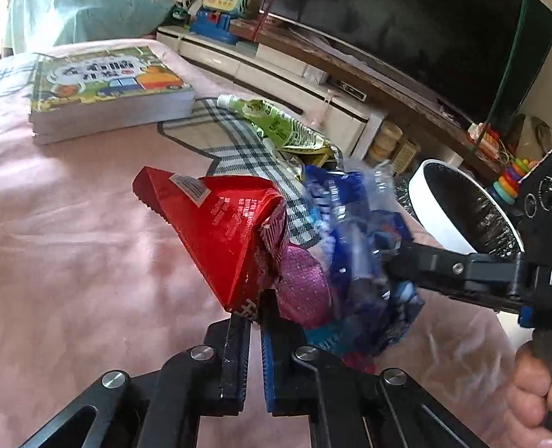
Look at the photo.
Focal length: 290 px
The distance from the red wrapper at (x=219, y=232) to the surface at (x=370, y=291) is 3 inches.
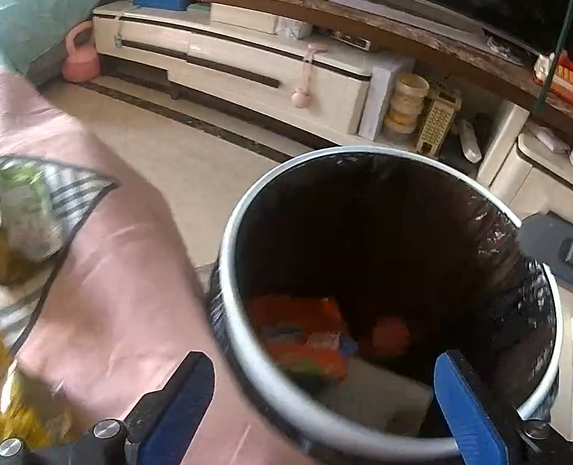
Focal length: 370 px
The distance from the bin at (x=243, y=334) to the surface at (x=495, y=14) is 41 inches.
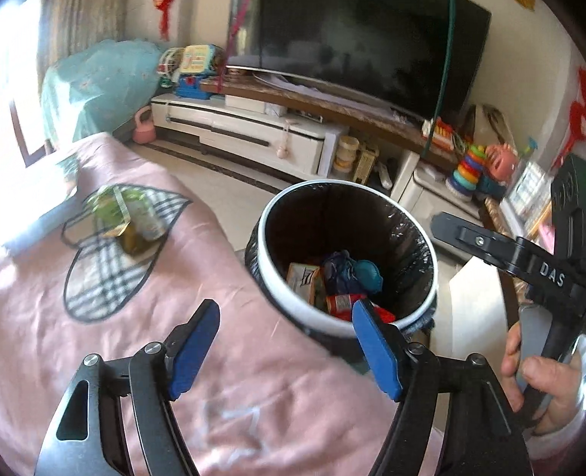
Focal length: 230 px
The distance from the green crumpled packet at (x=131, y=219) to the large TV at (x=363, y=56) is 43 inches.
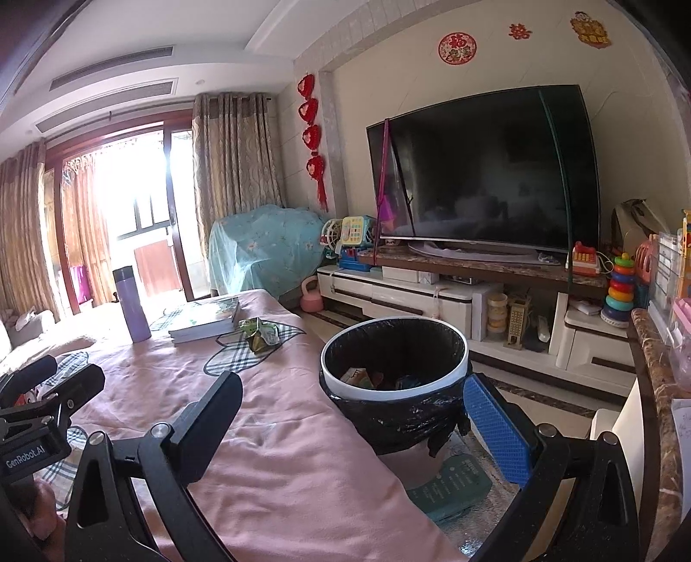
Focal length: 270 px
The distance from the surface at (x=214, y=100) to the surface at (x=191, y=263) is 69 inches.
